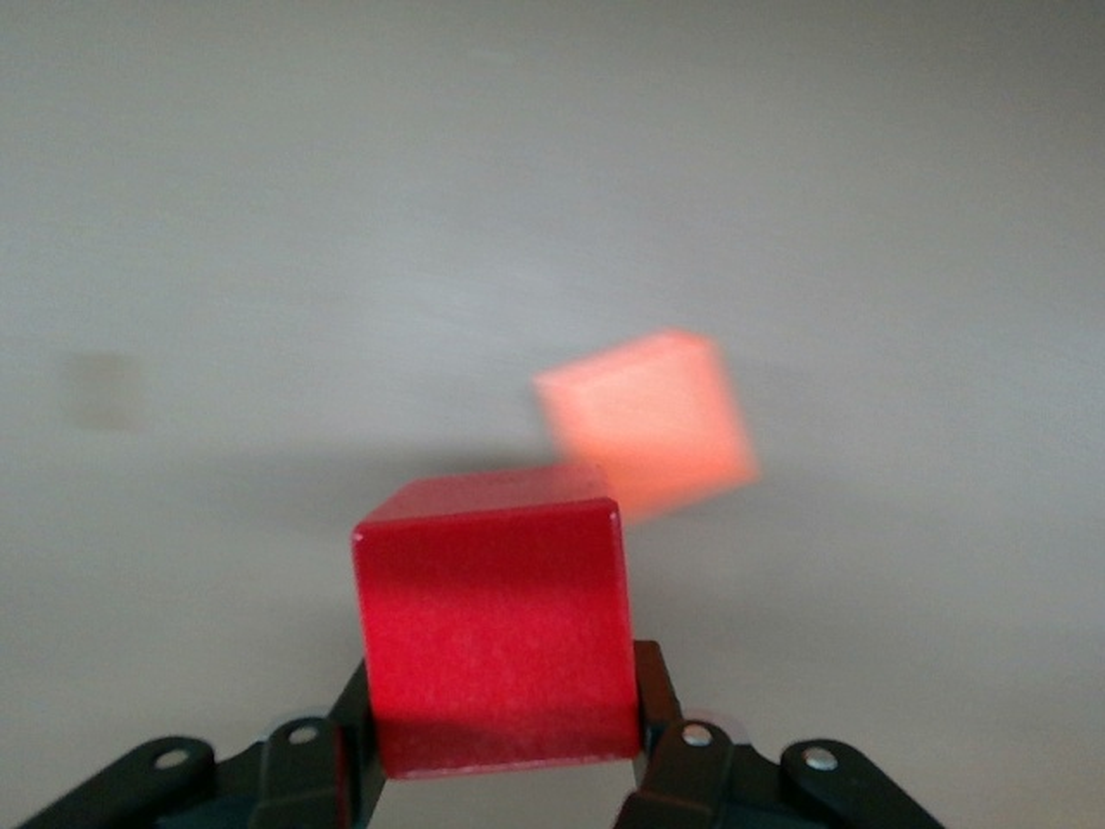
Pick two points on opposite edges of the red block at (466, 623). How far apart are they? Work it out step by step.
True span ≈ 4.7 cm
Endpoints: (364, 633), (627, 608)
Span in pixels = √((627 − 364)² + (633 − 608)²) = 264 px
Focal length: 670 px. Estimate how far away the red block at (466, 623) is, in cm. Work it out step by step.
Distance = focal length × true span ÷ span in pixels = 670 × 4.7 ÷ 264 = 11.9 cm
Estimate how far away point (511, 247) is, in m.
0.25
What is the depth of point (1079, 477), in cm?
26.8
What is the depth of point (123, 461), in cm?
24.7
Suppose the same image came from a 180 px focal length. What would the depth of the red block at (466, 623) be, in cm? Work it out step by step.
Distance = focal length × true span ÷ span in pixels = 180 × 4.7 ÷ 264 = 3.2 cm
